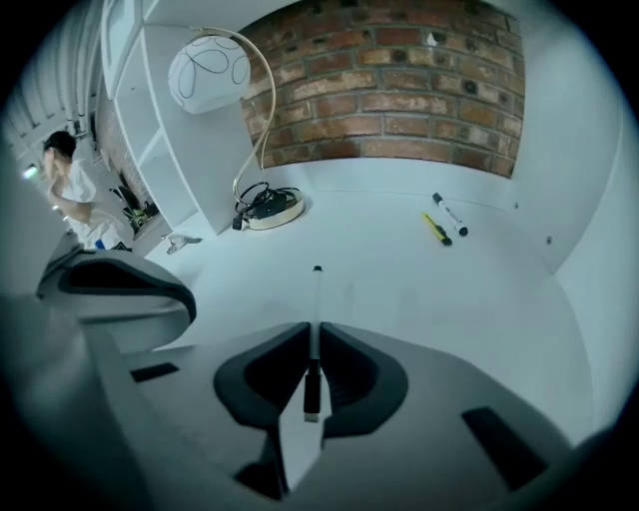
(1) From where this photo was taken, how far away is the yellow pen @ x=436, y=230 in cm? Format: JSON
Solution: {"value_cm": 20.6}
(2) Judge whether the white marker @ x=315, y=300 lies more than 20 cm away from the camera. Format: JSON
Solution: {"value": false}
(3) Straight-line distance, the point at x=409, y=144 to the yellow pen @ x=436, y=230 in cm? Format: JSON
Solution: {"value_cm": 26.1}
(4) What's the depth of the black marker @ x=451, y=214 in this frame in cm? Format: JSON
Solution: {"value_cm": 22.2}
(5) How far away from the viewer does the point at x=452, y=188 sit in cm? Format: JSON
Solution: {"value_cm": 26.9}
